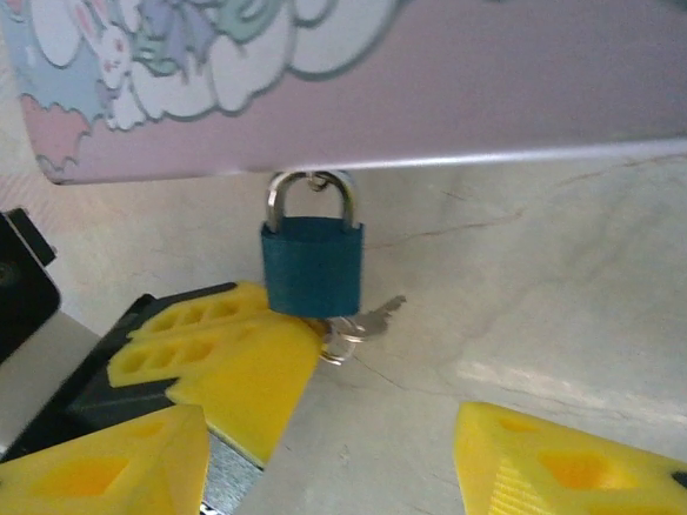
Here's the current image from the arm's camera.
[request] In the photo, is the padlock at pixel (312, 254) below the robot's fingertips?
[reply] no
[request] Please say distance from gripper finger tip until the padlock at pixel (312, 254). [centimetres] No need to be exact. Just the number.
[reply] 4
